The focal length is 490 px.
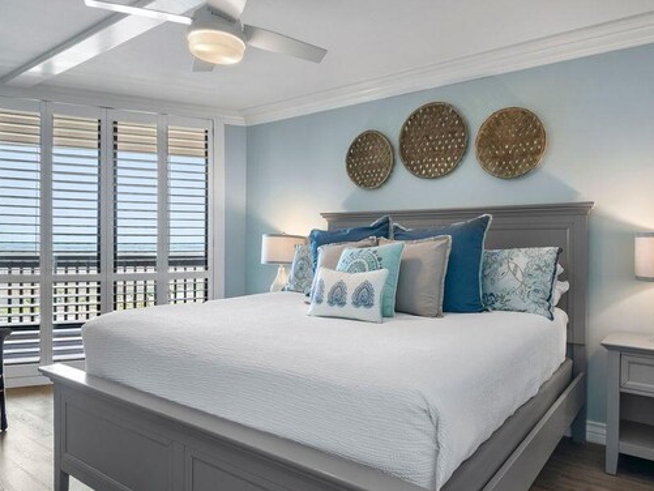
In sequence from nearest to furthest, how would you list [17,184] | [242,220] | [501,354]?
[501,354], [17,184], [242,220]

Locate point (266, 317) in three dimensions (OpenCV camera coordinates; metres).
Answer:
(-0.29, 0.35, 2.41)

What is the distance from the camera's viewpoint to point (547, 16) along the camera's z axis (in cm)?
267

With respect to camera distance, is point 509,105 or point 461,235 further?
point 509,105

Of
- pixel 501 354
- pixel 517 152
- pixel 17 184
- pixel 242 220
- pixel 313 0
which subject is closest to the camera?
pixel 501 354

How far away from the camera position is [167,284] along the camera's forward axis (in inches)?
187

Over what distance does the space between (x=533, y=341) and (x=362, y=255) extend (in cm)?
95

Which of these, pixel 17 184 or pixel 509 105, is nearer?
pixel 509 105

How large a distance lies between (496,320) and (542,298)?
45 centimetres

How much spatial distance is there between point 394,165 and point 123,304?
2.77 m

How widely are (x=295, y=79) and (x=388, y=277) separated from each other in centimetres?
219

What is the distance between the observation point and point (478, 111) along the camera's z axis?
3.40 m

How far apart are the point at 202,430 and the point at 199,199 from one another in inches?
137

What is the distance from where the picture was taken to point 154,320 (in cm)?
234

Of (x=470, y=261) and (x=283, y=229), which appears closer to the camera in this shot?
(x=470, y=261)

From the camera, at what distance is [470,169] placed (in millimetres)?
3456

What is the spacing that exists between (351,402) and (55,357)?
3812 millimetres

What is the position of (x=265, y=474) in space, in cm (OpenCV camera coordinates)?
(-19, 71, 154)

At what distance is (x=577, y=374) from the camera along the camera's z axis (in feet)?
9.43

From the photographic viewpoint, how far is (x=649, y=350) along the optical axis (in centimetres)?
234

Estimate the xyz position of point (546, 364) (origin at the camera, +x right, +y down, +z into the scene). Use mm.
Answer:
(1066, 580, 2309)

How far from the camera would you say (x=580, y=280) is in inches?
115

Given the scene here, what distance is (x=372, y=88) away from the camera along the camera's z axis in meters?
3.98
